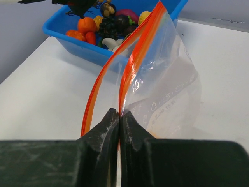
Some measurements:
less depth (the point at 31,157 vs the point at 15,103) = point at 31,157
sensor-to-point at 128,8 distance (cm) = 63
Distance (the point at 189,171, the point at 216,52) (cm) = 56
distance camera to the point at 86,50 (cm) = 52
the point at 189,171 distance from viewpoint (cm) = 3
measured depth of the point at 216,52 (cm) = 51
the point at 30,29 observed depth (cm) = 69
